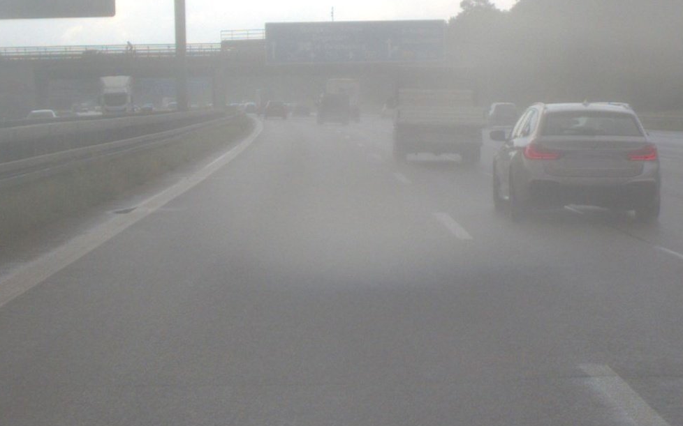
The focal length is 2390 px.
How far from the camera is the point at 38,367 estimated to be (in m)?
13.4

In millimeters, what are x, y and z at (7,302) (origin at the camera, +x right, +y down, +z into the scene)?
(-2412, 646, 17361)

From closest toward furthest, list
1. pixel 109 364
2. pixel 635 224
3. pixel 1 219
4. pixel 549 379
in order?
pixel 549 379
pixel 109 364
pixel 1 219
pixel 635 224

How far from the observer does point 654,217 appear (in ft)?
90.6

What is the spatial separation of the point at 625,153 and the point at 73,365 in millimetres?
14797

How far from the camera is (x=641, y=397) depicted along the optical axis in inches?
473

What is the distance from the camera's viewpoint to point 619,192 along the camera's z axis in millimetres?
27540

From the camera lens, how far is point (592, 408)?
1153 centimetres

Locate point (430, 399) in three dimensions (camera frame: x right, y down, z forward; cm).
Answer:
(45, 93, 1199)

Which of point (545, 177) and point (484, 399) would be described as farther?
point (545, 177)

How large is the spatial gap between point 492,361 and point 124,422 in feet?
10.8

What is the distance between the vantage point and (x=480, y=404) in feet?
38.9

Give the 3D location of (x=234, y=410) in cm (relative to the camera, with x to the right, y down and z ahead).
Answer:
(-52, 96, 1177)

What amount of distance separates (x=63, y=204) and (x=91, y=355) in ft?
51.7

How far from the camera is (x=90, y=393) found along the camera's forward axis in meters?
12.2

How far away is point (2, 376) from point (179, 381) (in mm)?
983

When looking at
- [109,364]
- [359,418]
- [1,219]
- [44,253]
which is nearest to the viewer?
[359,418]

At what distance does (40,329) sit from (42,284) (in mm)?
3661

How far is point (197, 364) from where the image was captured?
1361 cm

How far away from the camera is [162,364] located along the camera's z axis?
539 inches

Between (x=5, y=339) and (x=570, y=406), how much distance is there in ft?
15.3

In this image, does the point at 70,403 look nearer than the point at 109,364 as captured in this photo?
Yes
